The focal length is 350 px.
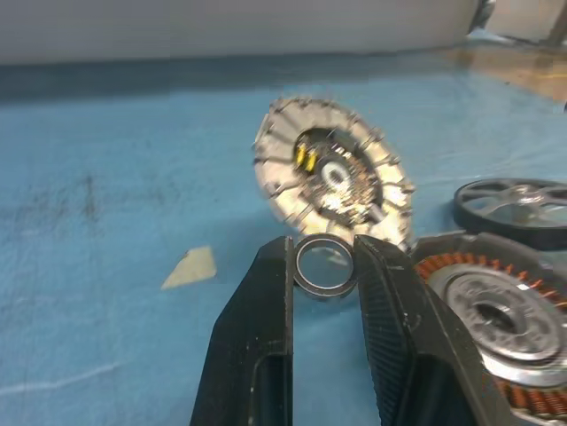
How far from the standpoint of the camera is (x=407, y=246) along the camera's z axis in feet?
0.57

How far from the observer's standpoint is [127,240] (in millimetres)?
212

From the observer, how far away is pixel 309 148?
0.18 metres

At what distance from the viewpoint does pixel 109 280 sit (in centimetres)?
18.7

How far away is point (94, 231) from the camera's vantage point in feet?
0.71

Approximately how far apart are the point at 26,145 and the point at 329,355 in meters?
0.31

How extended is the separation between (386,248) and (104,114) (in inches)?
14.22

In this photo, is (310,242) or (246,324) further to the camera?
(310,242)

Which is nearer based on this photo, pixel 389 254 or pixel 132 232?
pixel 389 254

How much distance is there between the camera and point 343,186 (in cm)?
18.2

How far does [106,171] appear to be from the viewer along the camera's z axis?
27.2 centimetres

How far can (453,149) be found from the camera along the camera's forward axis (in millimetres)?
365

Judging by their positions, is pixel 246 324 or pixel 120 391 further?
pixel 120 391

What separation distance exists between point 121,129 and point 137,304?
0.22 meters

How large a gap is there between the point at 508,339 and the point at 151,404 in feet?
0.48

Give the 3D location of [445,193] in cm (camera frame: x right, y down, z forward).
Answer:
(13.3, -1.8, 28.9)

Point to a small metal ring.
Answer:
(325, 265)

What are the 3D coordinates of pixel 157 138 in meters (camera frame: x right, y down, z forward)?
(-0.117, -0.072, 0.322)

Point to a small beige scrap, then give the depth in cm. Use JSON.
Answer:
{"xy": [190, 267], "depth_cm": 19.9}
